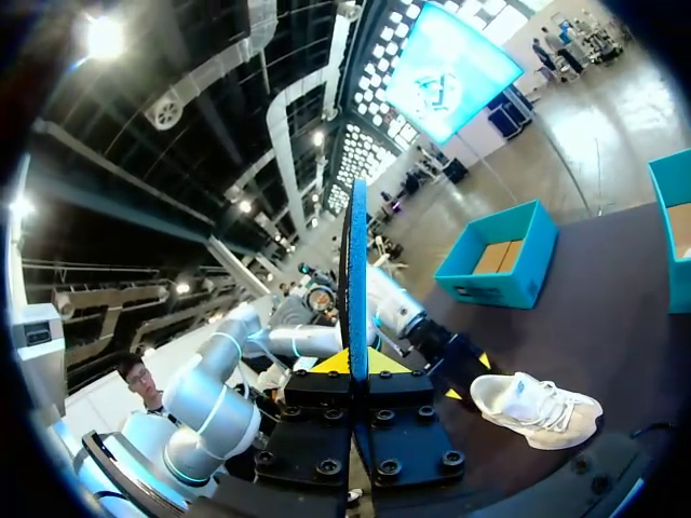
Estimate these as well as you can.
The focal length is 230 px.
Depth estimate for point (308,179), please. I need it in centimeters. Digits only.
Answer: 741.0
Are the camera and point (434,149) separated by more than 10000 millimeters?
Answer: No
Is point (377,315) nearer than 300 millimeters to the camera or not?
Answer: No
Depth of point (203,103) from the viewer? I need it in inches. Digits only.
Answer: 100.7
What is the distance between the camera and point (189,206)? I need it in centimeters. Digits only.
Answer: 448.5
